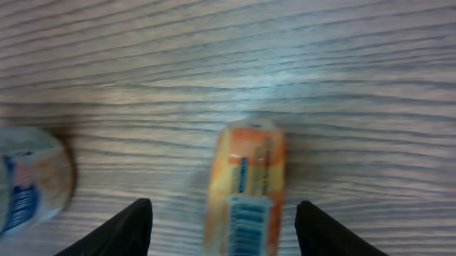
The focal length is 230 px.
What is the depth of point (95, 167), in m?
0.154
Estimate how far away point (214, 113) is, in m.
0.140
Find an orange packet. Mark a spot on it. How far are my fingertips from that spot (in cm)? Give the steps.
Where the fingertips would meet: at (225, 211), depth ≈ 9.5 cm
Orange packet: at (246, 185), depth ≈ 8.2 cm
Ahead = object depth − fingertip depth = 8.2 − 9.5 = -1.3 cm
Right of the fingertips ≈ 0.7 cm
Down from the fingertips ≈ -1.4 cm
Distance = √(ahead² + right² + down²) = √((-1.3)² + 0.7² + (-1.4)²) = 2.0 cm
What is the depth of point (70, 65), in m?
0.157
